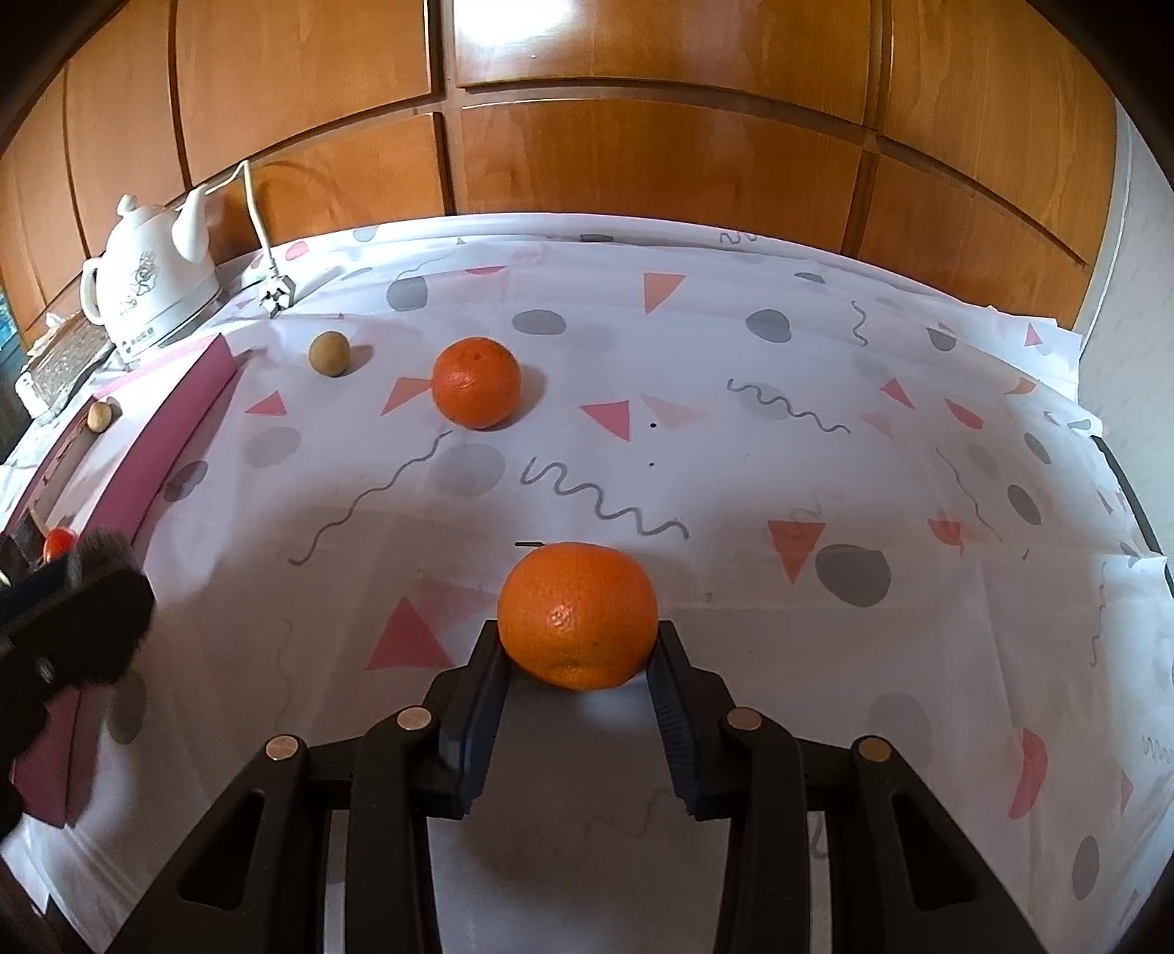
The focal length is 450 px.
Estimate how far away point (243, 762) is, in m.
0.092
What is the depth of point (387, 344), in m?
0.242
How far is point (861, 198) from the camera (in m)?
0.279
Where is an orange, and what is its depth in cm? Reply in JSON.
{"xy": [577, 607], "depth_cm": 10.2}
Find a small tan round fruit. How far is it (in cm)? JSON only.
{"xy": [328, 349], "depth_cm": 21.2}
